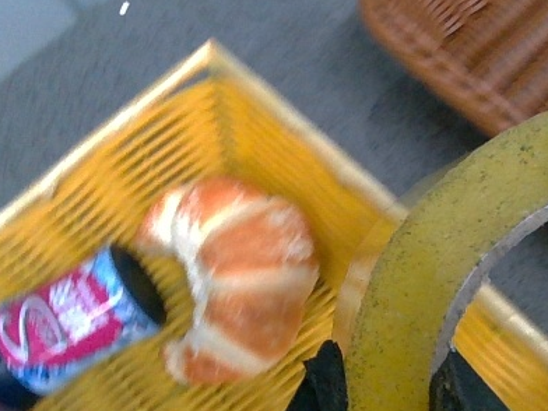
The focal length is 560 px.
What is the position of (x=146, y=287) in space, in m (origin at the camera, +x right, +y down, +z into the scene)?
(-0.061, 0.040, 0.273)

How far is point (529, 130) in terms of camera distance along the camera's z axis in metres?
0.093

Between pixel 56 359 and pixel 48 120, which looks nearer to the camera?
pixel 56 359

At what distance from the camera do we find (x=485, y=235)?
0.092m

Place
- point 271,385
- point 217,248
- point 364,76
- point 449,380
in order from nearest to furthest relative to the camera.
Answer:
1. point 449,380
2. point 217,248
3. point 271,385
4. point 364,76

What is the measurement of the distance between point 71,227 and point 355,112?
6.49 inches

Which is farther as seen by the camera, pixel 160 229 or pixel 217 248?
pixel 160 229

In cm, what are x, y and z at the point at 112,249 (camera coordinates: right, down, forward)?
(-7.3, 2.1, 26.2)

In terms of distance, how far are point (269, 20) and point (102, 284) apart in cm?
20.1

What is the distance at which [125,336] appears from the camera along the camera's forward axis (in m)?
0.253

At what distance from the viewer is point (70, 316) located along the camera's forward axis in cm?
24.9

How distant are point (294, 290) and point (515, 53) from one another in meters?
0.187

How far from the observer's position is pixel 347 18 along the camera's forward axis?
35.3cm

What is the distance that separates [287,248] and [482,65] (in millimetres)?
162

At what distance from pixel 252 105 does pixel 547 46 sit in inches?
6.74

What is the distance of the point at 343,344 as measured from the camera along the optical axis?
9.8 centimetres

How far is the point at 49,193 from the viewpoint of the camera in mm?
269

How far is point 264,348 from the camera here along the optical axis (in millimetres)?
236

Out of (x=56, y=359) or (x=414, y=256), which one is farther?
(x=56, y=359)

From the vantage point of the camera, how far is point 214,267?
9.58 inches

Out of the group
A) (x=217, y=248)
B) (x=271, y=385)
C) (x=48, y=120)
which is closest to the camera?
(x=217, y=248)

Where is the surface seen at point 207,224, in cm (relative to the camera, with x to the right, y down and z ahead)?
(-2.9, 0.9, 25.2)

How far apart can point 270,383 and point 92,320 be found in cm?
8.7
